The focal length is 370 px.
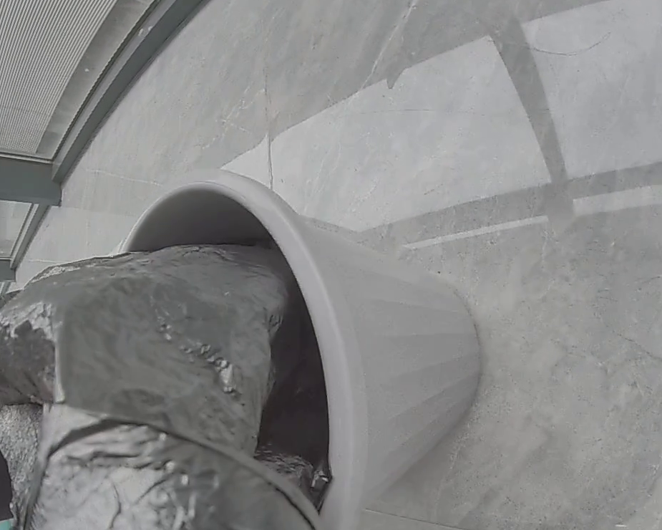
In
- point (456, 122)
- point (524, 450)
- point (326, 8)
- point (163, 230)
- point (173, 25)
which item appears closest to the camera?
point (163, 230)

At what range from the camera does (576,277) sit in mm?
273

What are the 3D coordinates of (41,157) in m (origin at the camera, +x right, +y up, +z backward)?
(-1.098, 0.469, -1.202)

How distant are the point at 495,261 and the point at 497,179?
75mm

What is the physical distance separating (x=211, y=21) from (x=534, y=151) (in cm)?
66.7

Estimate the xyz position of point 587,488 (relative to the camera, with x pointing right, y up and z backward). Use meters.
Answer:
(0.219, -0.171, -0.234)

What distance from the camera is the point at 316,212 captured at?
0.450 meters

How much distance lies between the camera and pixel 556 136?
0.973ft

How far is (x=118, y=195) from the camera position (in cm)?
85.3

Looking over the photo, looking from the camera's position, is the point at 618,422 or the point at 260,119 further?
the point at 260,119

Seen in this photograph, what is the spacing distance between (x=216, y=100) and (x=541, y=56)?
0.502 metres

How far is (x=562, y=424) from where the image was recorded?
25.9cm

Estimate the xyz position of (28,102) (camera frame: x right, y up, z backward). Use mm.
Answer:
(-897, 548, -909)

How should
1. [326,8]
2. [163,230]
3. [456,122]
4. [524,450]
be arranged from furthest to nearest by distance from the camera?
[326,8] > [456,122] > [524,450] > [163,230]

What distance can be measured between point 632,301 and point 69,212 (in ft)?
4.896

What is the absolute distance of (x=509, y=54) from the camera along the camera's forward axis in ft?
1.073

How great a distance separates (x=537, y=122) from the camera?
30.7cm

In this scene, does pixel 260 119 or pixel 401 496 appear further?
pixel 260 119

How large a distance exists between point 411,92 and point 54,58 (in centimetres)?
98.0

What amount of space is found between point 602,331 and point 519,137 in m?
0.179

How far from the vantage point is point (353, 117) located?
0.433 meters

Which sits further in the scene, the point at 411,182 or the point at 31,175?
the point at 31,175

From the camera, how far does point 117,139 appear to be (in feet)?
2.954
